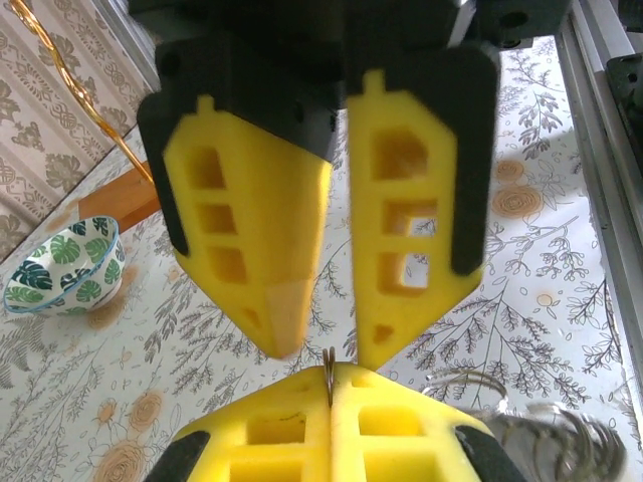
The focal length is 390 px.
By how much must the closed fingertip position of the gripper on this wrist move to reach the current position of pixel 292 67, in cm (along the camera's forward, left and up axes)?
(0.9, 1.0, 8.0)

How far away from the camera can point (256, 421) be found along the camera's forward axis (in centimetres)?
7.2

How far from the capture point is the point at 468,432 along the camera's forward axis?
2.45 inches

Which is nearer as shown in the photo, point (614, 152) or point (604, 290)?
point (604, 290)

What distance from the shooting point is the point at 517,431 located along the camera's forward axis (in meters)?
0.207

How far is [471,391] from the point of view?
0.231 m

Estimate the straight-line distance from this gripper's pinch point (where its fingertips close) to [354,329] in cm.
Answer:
19.6

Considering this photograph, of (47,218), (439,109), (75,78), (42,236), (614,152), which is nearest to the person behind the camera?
(439,109)

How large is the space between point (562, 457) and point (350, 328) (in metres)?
0.144

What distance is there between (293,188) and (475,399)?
0.188 m

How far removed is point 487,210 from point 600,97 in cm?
40.1

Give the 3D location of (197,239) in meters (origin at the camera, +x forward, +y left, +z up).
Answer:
(0.093, 0.030, 0.001)

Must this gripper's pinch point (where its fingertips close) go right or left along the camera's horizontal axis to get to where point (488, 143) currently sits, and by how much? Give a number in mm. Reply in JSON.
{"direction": "right", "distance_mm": 25}

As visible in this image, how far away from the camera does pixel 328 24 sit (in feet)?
0.268

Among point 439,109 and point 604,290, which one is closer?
point 439,109

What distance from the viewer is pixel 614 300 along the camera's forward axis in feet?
0.784

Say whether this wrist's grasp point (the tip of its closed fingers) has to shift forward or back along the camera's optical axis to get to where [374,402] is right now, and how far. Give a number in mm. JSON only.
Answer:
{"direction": "back", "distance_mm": 21}

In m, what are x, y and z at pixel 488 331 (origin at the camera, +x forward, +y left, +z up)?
(0.252, -0.106, -0.058)

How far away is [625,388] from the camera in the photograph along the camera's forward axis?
0.677 feet

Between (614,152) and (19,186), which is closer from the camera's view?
(614,152)

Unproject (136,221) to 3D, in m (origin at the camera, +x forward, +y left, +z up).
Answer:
(0.493, 0.239, 0.026)

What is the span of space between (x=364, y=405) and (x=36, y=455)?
0.355 m

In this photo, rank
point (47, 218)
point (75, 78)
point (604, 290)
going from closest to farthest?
point (604, 290), point (47, 218), point (75, 78)

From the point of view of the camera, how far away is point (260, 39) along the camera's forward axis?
0.088 m

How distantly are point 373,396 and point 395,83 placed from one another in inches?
2.25

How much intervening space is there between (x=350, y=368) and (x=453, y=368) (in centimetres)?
18.0

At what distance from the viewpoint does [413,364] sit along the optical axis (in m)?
0.254
